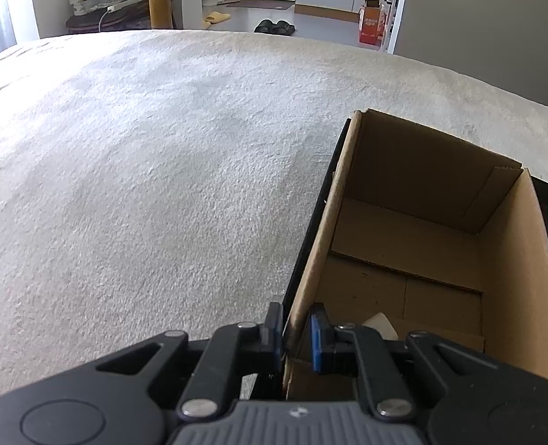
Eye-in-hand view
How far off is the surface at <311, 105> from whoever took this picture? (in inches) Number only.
18.1
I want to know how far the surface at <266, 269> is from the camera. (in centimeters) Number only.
26.9
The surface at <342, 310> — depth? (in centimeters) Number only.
23.6
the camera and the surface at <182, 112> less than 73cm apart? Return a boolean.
true
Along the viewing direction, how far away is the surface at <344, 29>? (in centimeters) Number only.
215.8
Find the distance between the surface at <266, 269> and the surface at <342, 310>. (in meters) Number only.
0.071
